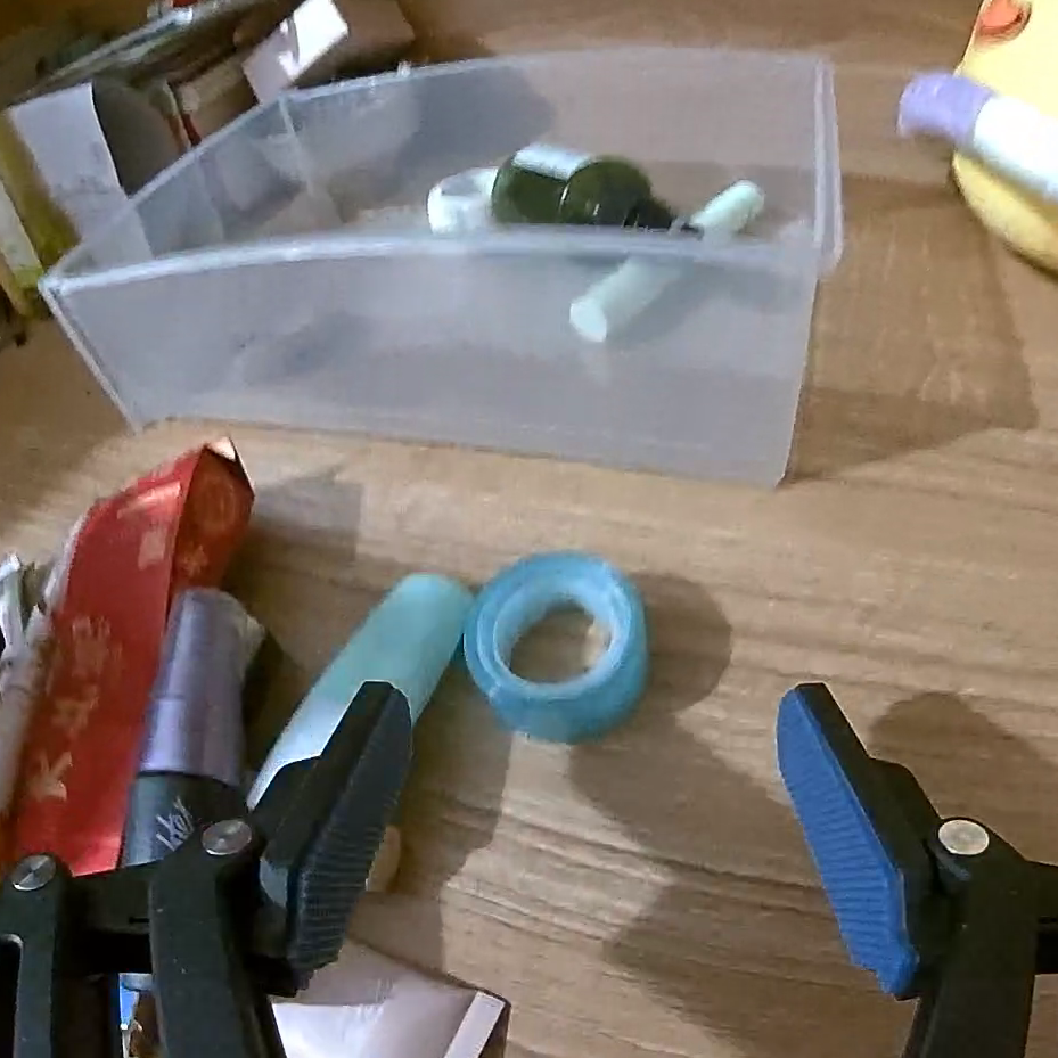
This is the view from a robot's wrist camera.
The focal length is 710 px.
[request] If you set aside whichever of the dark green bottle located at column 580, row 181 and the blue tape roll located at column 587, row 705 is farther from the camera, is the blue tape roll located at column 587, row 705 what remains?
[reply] yes
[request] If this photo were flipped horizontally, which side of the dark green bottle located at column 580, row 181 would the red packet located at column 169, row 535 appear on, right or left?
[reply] right
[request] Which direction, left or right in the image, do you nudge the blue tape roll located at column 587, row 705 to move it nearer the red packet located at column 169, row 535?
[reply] left
